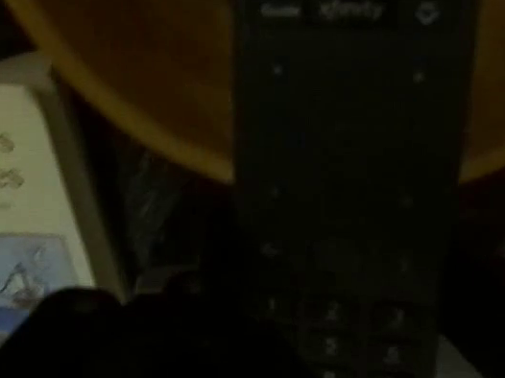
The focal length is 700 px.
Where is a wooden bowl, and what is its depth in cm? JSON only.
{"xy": [122, 107], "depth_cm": 23.3}
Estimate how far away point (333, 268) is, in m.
0.14
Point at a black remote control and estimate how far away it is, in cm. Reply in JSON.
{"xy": [355, 98], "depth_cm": 13.1}
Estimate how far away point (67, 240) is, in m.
0.32
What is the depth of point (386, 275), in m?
0.14
